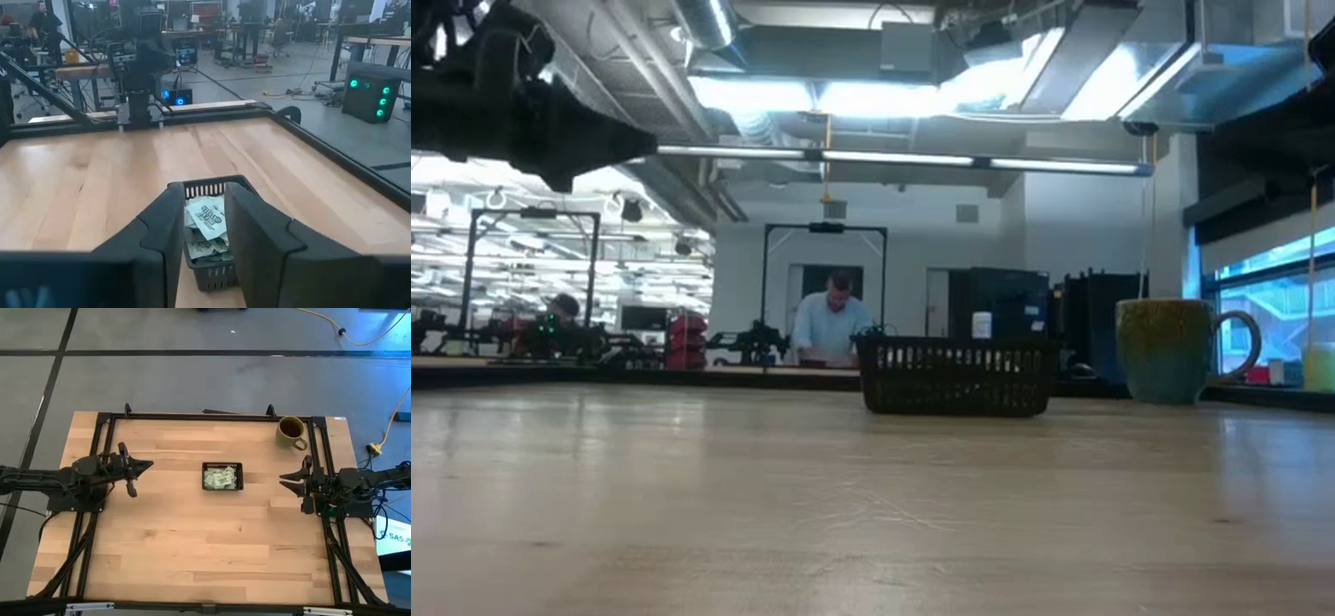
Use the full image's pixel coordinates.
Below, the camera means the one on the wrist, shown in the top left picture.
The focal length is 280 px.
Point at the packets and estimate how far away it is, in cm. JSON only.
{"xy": [206, 223], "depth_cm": 32.2}
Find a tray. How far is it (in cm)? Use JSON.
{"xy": [203, 184], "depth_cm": 39.9}
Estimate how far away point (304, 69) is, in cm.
437.0
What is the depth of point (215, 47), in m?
4.652
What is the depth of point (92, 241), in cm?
37.0
